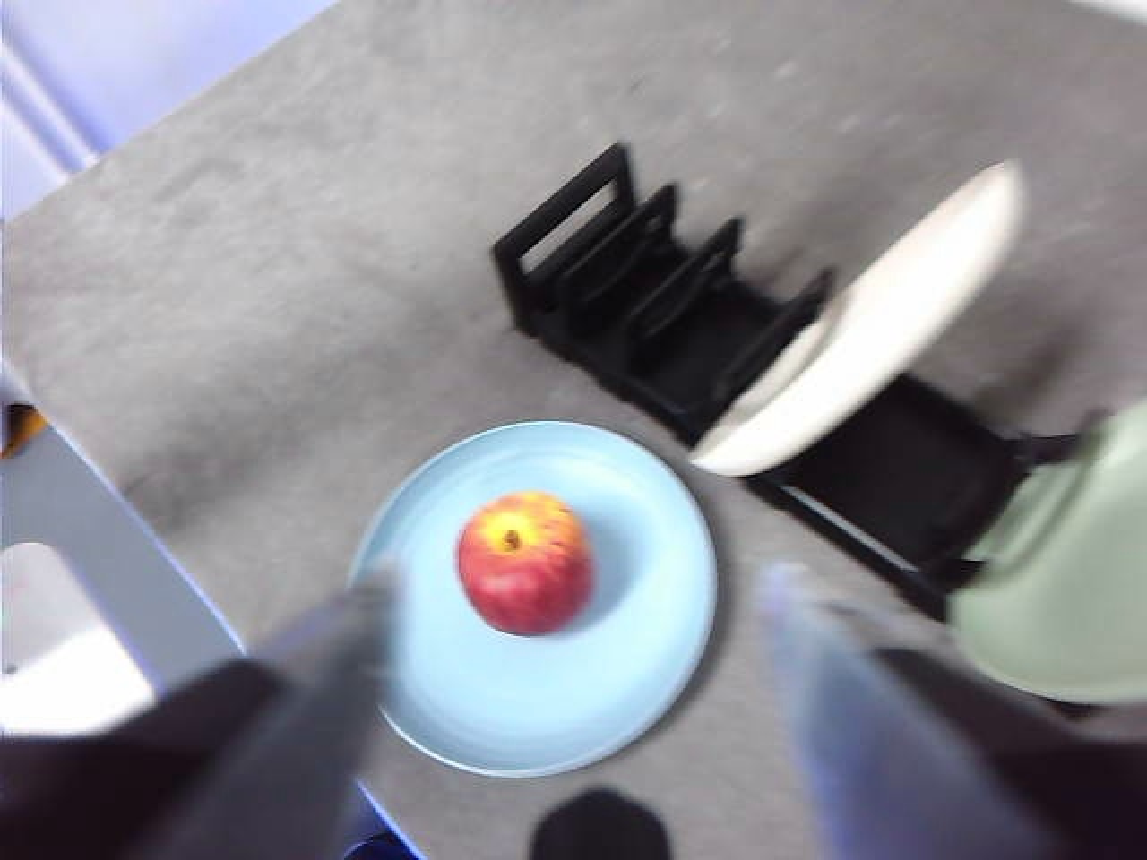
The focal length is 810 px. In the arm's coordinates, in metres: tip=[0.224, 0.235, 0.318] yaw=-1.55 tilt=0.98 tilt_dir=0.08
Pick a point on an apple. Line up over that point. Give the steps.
Apple: at (524, 561)
Going straight down, the gripper lands at: (638, 833)
Offset right in the picture ≈ -0.052 m
Offset up in the picture ≈ 0.114 m
Picture right, in the arm's axes = (cos(yaw), sin(yaw)) = (cos(-1.55), sin(-1.55)) = (0.021, -1.000)
Picture up, in the arm's axes = (-sin(yaw), cos(yaw)) = (1.000, 0.021)
Move = offset right × picture right + offset up × picture up = -0.052 × (0.021, -1.000) + 0.114 × (1.000, 0.021) = (0.113, 0.054) m
Goal = tip + move = (0.224, 0.235) + (0.113, 0.054) = (0.337, 0.289) m
Length of the move = √(0.113² + 0.054²) = 0.125 m
Lined up before the move (within 0.02 m)? 0.125 ≥ 0.02, so no
